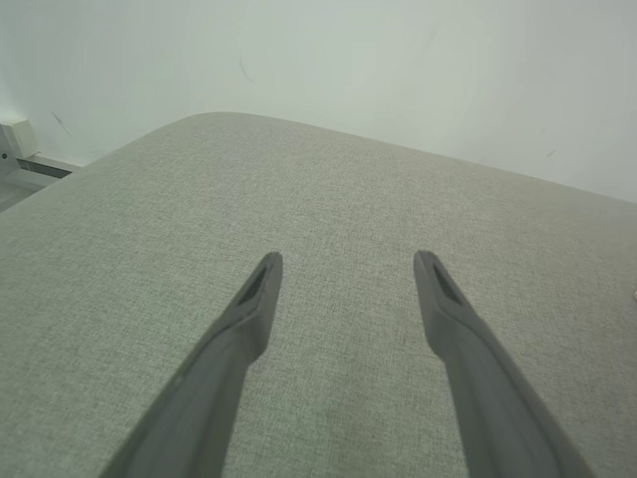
Question: Which object, the point at (61,70) or the point at (295,234), has more distance to the camera?
A. the point at (61,70)
B. the point at (295,234)
Answer: A.

Question: Find the distance between the point at (438,248) and the camera.
A. 9.6 inches
B. 4.8 inches
Answer: A.

Question: closest to cam between the point at (155,150) and the point at (107,80)?
A. the point at (155,150)
B. the point at (107,80)
Answer: A.

